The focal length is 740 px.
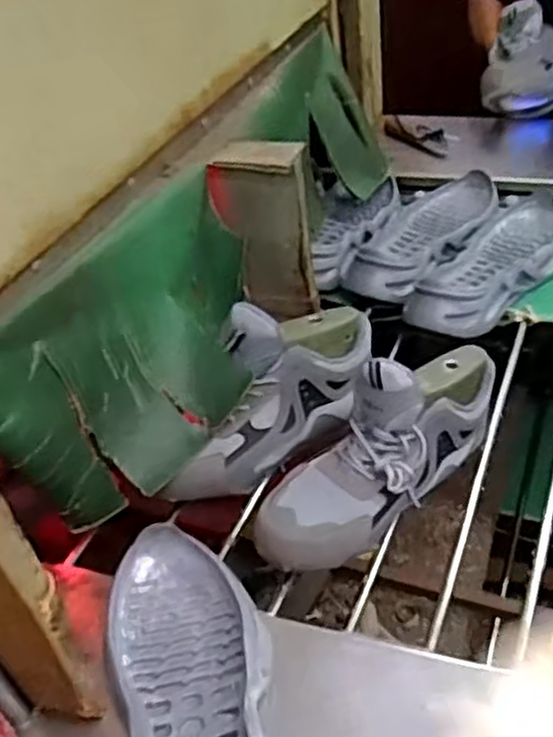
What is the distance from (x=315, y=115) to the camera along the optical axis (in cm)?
108.7

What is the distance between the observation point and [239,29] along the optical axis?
0.880 metres

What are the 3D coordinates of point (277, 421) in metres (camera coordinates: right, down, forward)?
(0.003, 0.058, 0.740)

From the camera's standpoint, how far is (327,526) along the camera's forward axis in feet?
2.065

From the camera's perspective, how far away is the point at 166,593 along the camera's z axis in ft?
1.920

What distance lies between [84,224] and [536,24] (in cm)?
97.0

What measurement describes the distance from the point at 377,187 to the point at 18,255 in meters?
0.691

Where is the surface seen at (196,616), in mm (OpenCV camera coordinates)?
(-65, 202, 571)

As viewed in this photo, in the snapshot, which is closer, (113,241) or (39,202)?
(39,202)

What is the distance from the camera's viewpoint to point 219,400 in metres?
0.719

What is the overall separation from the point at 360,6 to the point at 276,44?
0.816 feet

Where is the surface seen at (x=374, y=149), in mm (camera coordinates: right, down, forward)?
(150, -312, 1171)

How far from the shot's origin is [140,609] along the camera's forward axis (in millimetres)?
573

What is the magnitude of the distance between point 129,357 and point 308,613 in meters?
0.399

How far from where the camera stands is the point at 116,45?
676mm

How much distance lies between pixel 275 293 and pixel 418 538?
0.367 metres

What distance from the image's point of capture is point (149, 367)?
2.379 ft

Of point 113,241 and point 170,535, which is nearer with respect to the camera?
point 170,535

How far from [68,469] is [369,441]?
0.268 metres

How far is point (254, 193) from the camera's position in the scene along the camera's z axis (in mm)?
831
